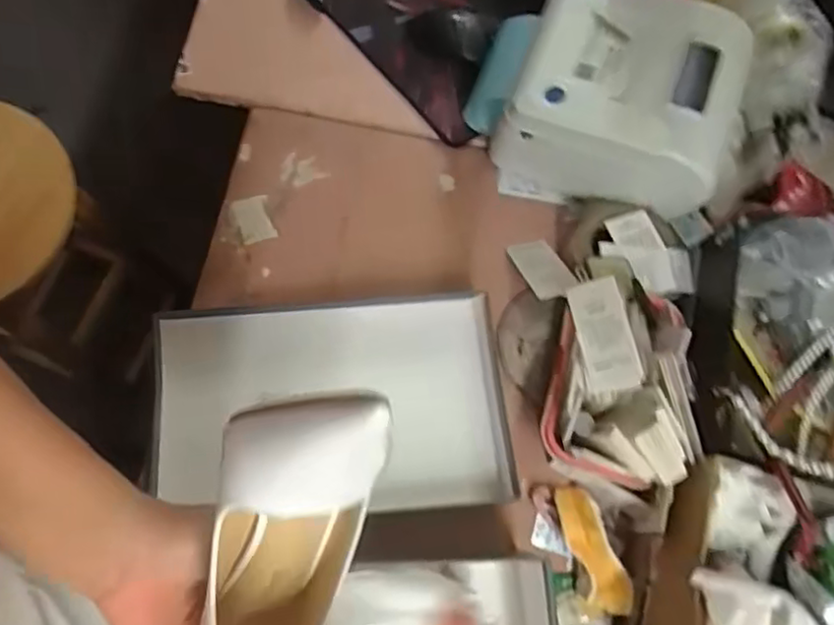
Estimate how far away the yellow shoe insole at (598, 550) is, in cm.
54.0
